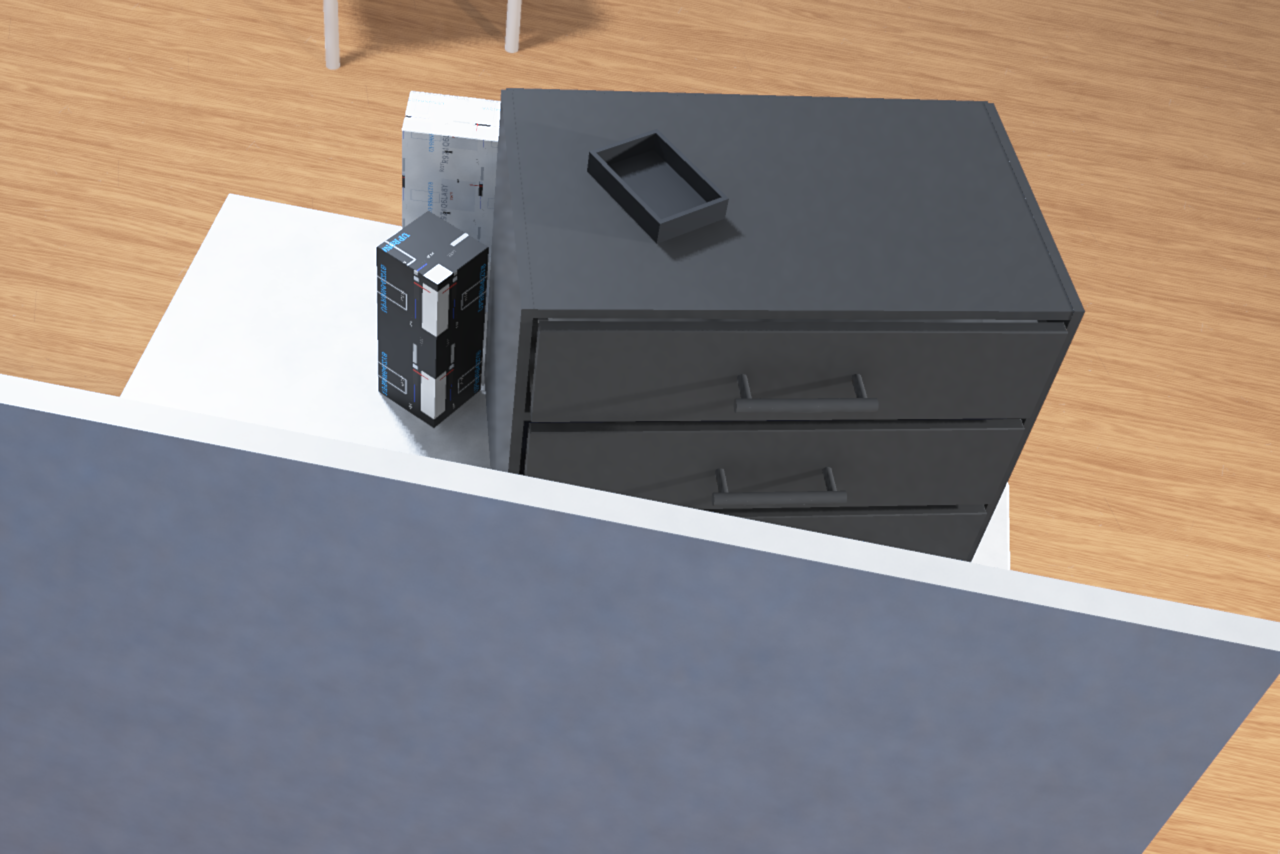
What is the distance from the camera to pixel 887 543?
1.39 meters

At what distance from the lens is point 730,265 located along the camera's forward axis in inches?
47.20

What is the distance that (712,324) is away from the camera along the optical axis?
1.17 meters

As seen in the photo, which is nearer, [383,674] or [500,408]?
[383,674]

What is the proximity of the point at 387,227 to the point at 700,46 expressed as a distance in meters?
1.81

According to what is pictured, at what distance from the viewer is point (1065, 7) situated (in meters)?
3.65

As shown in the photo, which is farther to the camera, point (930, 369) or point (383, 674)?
point (930, 369)

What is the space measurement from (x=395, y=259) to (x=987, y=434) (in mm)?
546

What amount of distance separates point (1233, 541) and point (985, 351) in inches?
61.07

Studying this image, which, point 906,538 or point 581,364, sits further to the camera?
point 906,538

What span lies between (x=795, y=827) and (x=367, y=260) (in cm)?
86.1

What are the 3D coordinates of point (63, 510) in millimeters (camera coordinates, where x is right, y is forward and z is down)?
(-344, 917, 50)

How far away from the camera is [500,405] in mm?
1352

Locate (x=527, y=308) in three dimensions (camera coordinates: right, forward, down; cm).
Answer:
(-8.3, 113.9, -8.8)

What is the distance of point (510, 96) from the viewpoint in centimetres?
131.1

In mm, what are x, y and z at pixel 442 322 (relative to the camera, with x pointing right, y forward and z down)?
(-182, 1417, -96)

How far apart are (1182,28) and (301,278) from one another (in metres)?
2.71

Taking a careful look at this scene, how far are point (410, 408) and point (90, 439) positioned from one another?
662 millimetres

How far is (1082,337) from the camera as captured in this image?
2866mm

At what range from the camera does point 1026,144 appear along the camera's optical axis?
10.685ft

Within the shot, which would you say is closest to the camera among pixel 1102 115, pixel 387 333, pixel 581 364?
pixel 581 364

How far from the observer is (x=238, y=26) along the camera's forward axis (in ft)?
10.54

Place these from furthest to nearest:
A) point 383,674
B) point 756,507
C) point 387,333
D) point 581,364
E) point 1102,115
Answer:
point 1102,115 > point 387,333 > point 756,507 > point 581,364 > point 383,674
